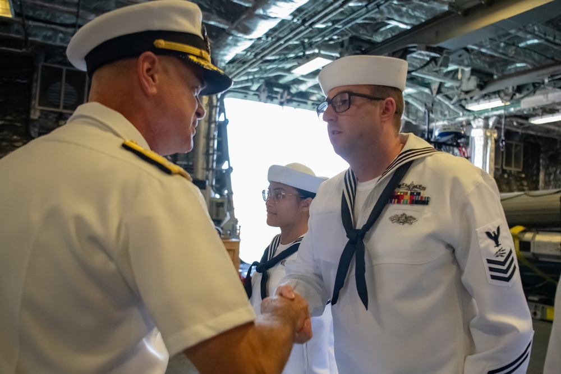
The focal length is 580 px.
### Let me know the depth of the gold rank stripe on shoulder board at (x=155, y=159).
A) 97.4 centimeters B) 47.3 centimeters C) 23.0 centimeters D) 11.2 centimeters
A) 97.4 centimeters

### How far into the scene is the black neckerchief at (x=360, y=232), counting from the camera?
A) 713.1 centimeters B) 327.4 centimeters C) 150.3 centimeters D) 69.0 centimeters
C) 150.3 centimeters

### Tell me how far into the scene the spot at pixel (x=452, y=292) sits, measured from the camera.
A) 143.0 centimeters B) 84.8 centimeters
A) 143.0 centimeters

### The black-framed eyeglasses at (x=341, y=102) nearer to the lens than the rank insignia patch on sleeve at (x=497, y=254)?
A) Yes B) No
B) No

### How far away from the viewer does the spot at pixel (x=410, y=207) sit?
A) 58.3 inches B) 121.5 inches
A) 58.3 inches

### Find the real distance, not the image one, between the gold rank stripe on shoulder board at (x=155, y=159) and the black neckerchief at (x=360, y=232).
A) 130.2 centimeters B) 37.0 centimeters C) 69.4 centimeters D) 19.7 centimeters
C) 69.4 centimeters

